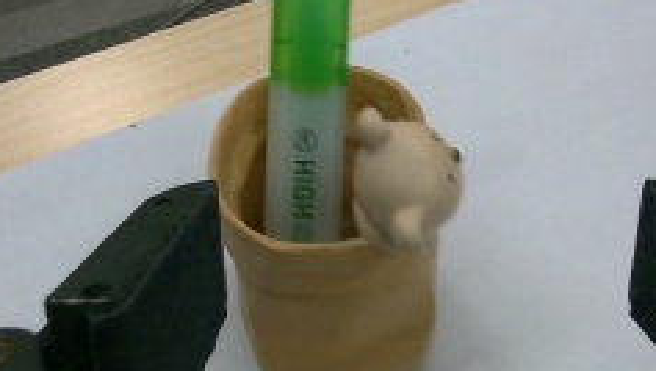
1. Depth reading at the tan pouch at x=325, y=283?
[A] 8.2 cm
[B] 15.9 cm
[B] 15.9 cm
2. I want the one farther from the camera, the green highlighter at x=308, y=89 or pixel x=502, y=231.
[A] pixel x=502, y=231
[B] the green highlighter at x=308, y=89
[A] pixel x=502, y=231
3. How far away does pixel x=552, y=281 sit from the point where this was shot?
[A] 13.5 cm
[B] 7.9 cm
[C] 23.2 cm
[C] 23.2 cm
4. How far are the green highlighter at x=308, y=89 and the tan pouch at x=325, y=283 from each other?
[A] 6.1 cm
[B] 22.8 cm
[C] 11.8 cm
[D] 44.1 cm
[A] 6.1 cm
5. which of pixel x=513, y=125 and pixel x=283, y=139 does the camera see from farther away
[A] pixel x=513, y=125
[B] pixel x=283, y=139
[A] pixel x=513, y=125
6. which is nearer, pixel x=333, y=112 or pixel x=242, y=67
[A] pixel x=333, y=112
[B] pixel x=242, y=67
[A] pixel x=333, y=112
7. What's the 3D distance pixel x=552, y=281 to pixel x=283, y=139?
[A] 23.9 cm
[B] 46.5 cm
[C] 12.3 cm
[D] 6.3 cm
[C] 12.3 cm
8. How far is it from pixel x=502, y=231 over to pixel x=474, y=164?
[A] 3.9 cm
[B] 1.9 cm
[A] 3.9 cm
